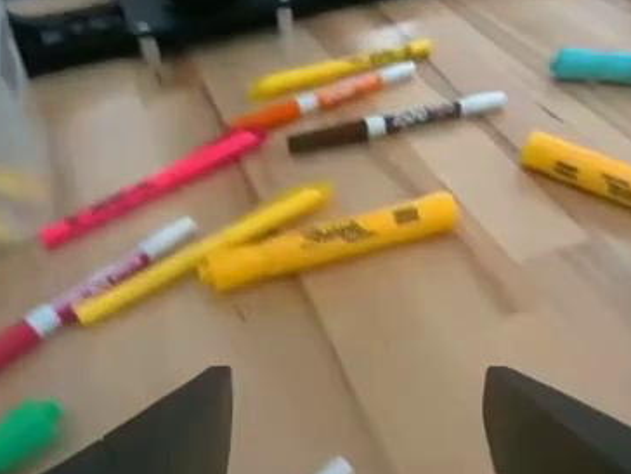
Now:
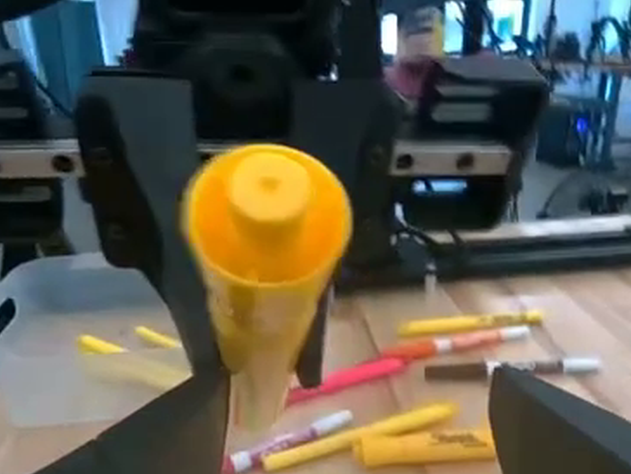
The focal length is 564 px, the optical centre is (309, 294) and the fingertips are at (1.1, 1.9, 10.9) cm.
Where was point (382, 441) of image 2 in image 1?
[236, 255]
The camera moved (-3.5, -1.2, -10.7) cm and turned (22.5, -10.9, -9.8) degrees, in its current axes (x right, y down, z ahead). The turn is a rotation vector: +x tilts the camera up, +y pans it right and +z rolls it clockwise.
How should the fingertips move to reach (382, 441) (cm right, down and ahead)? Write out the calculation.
Same point in image 1: (236, 255)
Lens distortion: small
With the camera's turn undone = (236, 255) rotated by (-22.5, 10.9, 9.8) degrees = (332, 479)
Parallax in x = 332 - 382 = -50 px
Pixels from centre = 332 - 309 = 23 px
Depth = (focal length × move right - pixels from centre × move ahead) / parallax = (564 × (-3.5) - 23 × (-10.7)) / (-50) = (-1974 - (-246.1)) / (-50) = -1727.9 / (-50) = 34.6 cm
Right of the camera = (x - centre x) × depth / focal length = (382 - 309) × 34.6 / 564 = 4.5 cm
Down from the camera = (y - centre y) × depth / focal length = (441 - 294) × 34.6 / 564 = 9.0 cm
From the fingertips = (right, down, depth) - fingertips = (4.5, 9.0, 34.6) - (1.1, 1.9, 10.9) = (3.4, 7.1, 23.7) cm
Between the fingers? no
